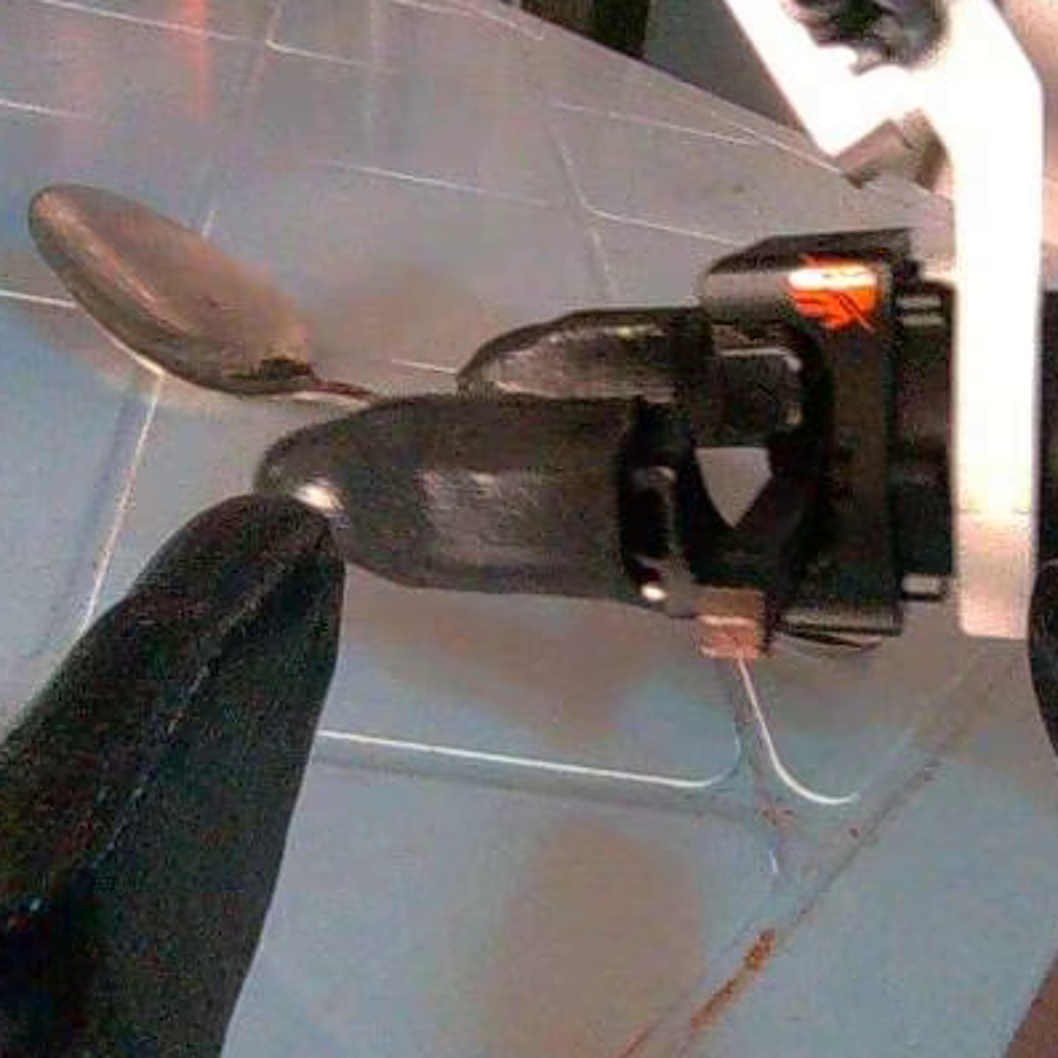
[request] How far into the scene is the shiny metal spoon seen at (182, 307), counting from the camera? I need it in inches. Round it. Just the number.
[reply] 8
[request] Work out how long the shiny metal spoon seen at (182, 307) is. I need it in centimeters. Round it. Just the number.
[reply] 7
